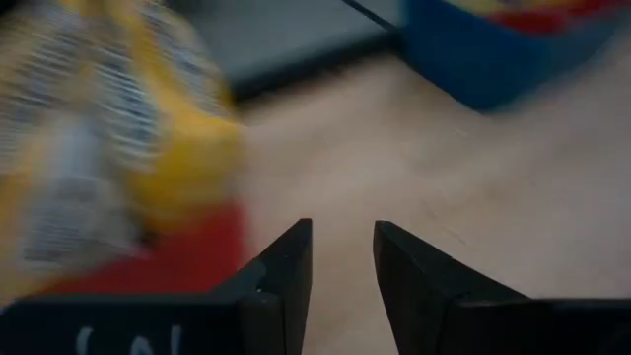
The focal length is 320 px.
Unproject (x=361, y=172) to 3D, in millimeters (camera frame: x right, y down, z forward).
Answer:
(28, -6, 204)

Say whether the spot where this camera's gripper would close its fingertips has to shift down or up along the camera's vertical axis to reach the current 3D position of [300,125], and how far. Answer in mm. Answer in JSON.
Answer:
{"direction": "up", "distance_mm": 59}

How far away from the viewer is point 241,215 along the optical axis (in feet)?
0.60

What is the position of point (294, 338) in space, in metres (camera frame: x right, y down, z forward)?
(-0.005, 0.036, 0.073)

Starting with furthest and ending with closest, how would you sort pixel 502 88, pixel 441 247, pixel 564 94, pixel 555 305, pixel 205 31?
pixel 205 31 > pixel 564 94 > pixel 502 88 > pixel 441 247 > pixel 555 305

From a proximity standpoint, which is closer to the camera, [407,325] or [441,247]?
[407,325]

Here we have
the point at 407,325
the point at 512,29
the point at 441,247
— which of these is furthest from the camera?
the point at 512,29

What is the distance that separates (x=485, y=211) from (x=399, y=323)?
13.1 centimetres

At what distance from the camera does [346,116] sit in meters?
0.23

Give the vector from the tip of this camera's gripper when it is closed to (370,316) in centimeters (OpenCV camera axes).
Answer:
(1.5, 4.5, 4.3)

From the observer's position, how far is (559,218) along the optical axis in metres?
0.18

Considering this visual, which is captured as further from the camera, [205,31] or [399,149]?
[205,31]

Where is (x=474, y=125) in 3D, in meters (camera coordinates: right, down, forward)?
(0.113, -0.040, 0.229)

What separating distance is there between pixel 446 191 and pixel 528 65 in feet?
0.33

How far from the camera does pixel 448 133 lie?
22.4 cm

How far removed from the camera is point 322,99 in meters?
0.24

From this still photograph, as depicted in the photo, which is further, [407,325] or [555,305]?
[407,325]

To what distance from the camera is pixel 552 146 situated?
0.22 metres

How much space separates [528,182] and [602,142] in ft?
0.24

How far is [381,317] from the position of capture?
0.15 metres

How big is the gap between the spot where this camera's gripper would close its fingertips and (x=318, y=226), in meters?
0.07

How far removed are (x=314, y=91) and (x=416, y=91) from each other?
0.08 meters

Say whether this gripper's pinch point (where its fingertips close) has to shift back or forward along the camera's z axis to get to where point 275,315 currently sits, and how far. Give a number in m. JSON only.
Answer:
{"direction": "back", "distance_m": 0.056}

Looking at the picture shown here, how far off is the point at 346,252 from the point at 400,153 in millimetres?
81

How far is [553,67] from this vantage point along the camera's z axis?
230mm

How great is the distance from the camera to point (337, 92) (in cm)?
25.0

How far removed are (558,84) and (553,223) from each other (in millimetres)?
141
